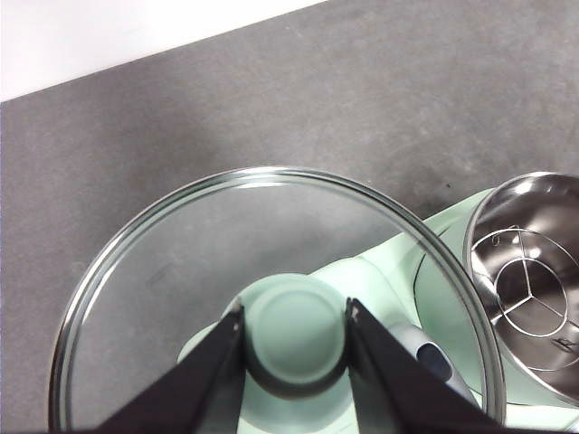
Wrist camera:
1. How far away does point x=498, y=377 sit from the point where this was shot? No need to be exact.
approx. 149 mm
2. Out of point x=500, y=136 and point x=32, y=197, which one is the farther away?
point x=500, y=136
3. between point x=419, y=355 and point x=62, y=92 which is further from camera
point x=62, y=92
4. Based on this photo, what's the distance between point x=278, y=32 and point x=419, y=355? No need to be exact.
approx. 406 mm
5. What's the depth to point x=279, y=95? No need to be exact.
approx. 464 mm
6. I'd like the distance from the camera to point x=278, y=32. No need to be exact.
approx. 500 mm
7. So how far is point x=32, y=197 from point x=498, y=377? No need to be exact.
approx. 414 mm
